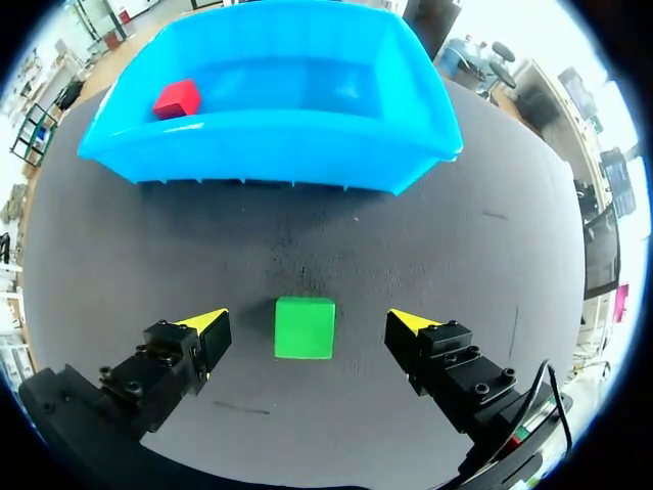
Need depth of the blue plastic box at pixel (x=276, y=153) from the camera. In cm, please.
10.1
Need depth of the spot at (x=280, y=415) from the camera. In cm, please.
11.6
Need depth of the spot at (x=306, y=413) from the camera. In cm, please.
11.9
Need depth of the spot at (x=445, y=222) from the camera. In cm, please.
15.0
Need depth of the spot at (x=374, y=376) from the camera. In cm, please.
12.8
